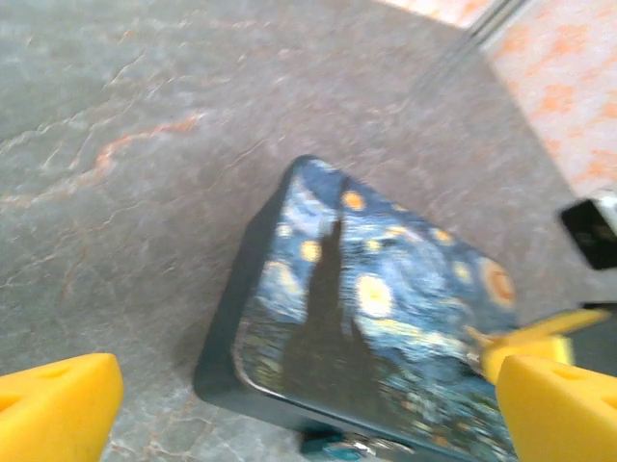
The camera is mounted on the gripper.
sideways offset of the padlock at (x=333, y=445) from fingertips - right: 1.3 cm
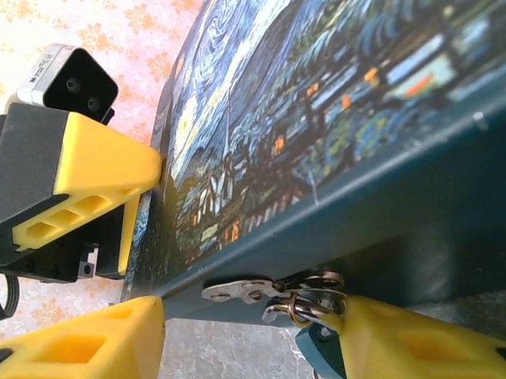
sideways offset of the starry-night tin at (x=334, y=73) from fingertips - right: 1.1 cm
